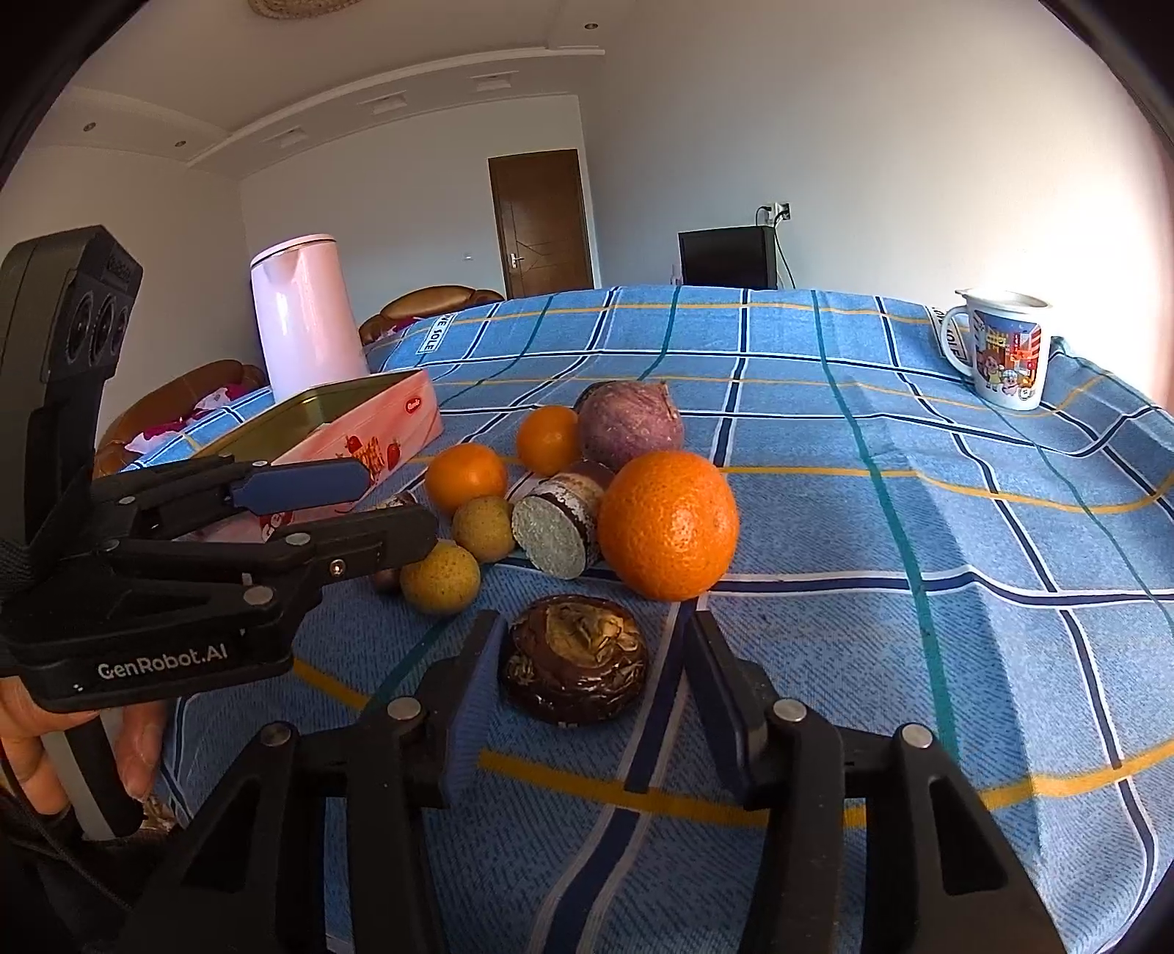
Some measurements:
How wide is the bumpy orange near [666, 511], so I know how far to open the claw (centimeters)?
Somewhere near 4.3 cm.

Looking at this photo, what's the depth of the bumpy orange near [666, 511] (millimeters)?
That's 123 mm.

